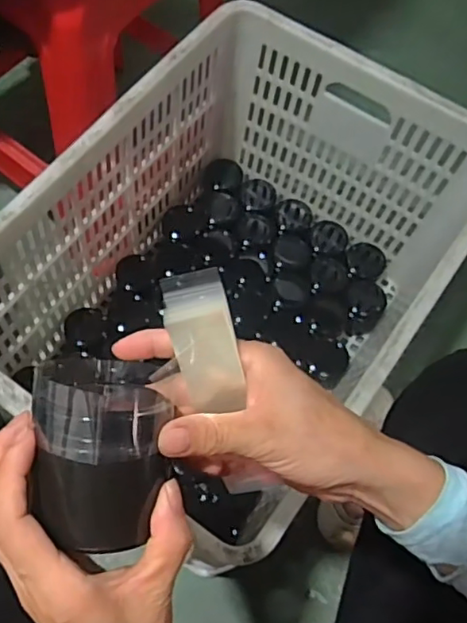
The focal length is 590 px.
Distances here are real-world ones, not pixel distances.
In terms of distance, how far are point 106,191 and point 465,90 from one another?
0.80 m

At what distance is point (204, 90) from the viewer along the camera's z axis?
2.776 ft

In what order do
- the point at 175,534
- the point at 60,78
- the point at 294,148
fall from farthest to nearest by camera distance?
the point at 294,148 > the point at 60,78 > the point at 175,534

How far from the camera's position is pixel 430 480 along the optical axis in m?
0.29

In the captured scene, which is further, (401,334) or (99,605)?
(401,334)

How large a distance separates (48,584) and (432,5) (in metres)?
1.33

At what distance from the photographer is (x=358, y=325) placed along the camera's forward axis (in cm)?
96.3

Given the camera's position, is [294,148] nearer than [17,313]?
No

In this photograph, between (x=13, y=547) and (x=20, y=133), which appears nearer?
(x=13, y=547)

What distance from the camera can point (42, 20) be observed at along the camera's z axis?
0.64 meters

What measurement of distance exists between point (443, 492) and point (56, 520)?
0.604 feet

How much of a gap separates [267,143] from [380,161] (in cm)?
18.9

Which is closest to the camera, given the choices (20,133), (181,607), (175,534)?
(175,534)

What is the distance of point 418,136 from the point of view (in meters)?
0.79

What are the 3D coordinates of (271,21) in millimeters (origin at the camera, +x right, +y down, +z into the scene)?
(44, -370, 786)

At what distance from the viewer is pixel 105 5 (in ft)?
2.15

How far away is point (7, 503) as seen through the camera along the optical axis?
0.781 ft

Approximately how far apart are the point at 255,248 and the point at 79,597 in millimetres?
761

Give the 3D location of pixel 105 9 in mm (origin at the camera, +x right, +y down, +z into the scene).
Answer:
(-146, -335, 661)

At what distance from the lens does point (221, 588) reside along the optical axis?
78.0cm

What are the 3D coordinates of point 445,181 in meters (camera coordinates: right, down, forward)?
(0.274, -0.169, 0.819)

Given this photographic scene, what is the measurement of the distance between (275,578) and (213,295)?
62.3 centimetres

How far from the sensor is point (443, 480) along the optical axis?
297mm
